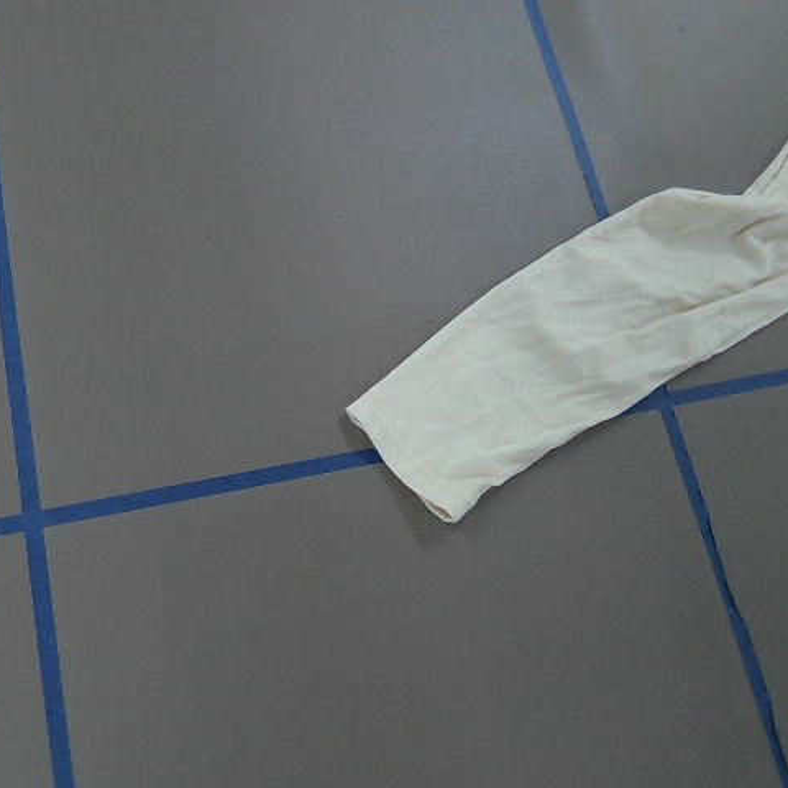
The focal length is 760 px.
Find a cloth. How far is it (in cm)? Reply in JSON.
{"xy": [657, 288], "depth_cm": 52.1}
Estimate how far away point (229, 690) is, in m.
0.416
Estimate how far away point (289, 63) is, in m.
0.529
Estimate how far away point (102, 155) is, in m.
0.490
